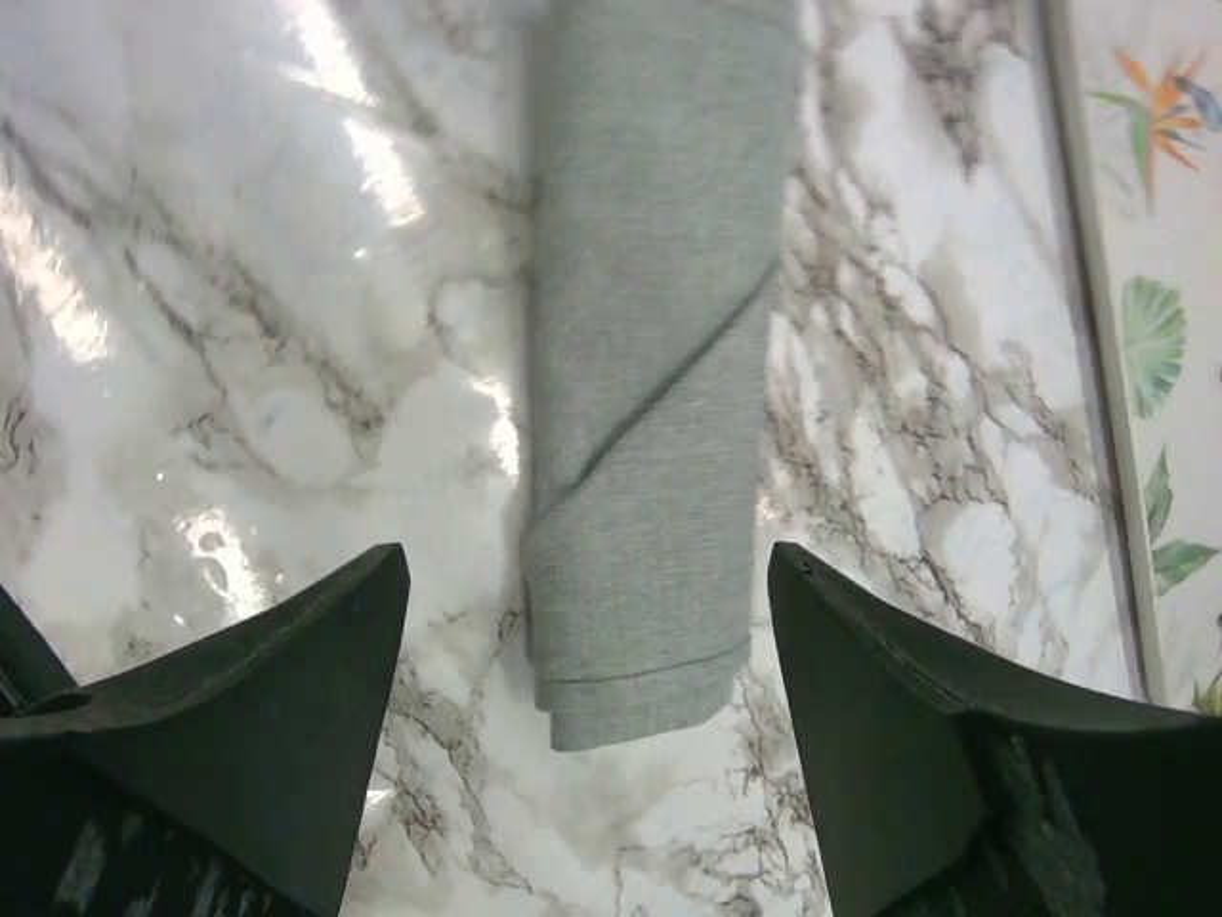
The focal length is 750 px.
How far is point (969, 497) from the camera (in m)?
0.346
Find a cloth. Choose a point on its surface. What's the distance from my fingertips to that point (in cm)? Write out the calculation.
Where the fingertips would meet: pixel (585, 562), depth ≈ 14.9 cm
Cloth: pixel (663, 96), depth ≈ 22.8 cm
Forward = object depth − fingertip depth = 22.8 − 14.9 = 7.9 cm
Right of the fingertips ≈ 2.1 cm
Down from the fingertips ≈ -13.1 cm
Total distance = √(forward² + right² + down²) = √(7.9² + 2.1² + (-13.1)²) = 15.4 cm
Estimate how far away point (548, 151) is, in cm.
22.7
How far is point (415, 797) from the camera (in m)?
0.275
